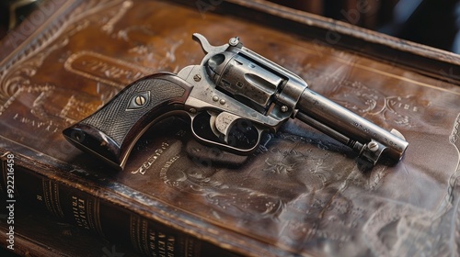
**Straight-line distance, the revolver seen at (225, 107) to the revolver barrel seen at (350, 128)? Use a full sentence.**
A string stretched from the revolver seen at (225, 107) to the revolver barrel seen at (350, 128) would measure 9.0 centimetres.

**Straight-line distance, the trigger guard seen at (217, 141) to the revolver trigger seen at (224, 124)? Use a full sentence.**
A string stretched from the trigger guard seen at (217, 141) to the revolver trigger seen at (224, 124) would measure 1.9 centimetres.

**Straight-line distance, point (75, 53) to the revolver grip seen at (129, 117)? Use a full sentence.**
A string stretched from point (75, 53) to the revolver grip seen at (129, 117) would measure 15.0 centimetres.

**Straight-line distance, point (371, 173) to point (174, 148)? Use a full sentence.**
A string stretched from point (371, 173) to point (174, 148) would measure 14.6 centimetres.

